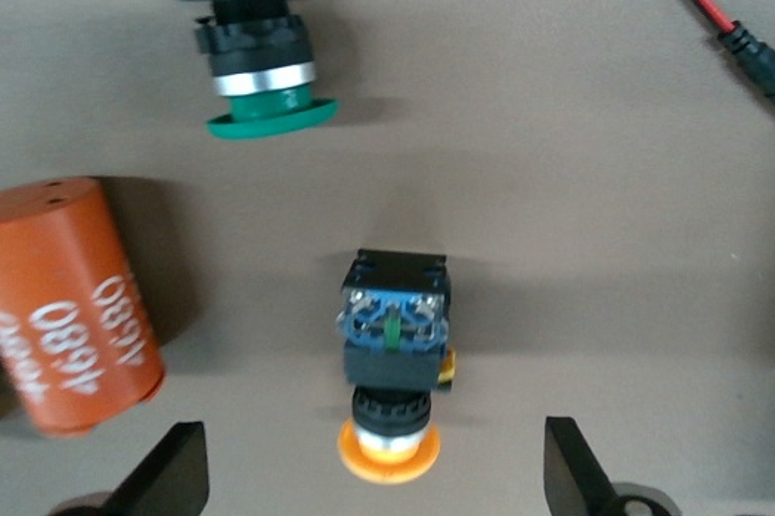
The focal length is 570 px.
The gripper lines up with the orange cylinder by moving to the left.
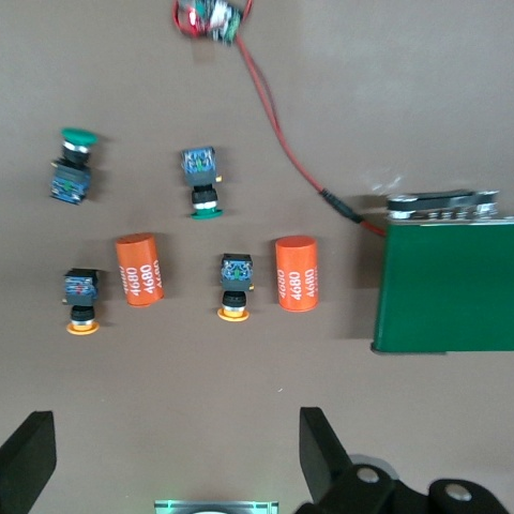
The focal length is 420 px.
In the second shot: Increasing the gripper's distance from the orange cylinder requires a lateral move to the right.
